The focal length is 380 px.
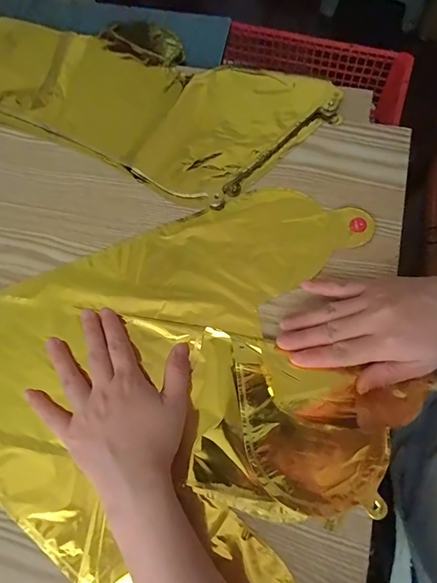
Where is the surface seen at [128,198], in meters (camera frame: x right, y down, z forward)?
(-0.088, -0.091, 0.379)

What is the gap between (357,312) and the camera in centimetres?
28.8

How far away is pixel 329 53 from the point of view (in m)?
0.80

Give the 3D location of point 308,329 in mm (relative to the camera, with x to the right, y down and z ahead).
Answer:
(72, 31, 300)

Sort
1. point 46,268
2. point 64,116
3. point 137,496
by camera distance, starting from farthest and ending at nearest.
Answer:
point 64,116 → point 46,268 → point 137,496

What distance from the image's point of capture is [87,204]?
0.38 m

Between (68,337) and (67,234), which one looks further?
(67,234)

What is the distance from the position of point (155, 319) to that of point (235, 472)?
14.3 cm

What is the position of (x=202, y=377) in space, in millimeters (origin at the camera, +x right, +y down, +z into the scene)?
(-13, 73, 314)

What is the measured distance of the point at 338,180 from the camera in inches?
14.59

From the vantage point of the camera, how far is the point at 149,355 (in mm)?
322

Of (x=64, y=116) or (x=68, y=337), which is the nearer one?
(x=68, y=337)

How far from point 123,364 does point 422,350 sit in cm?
22.8

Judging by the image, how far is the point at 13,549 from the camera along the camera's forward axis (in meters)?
0.28

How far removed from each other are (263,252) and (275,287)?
3.6 cm

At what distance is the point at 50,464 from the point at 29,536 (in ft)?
0.17

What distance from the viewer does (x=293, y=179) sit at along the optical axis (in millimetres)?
375

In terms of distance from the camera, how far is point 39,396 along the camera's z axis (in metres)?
0.31

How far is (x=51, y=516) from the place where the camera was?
0.28m

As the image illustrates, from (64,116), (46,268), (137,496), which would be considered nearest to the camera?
(137,496)

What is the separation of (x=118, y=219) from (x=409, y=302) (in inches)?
10.55

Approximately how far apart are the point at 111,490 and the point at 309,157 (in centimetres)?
33.8
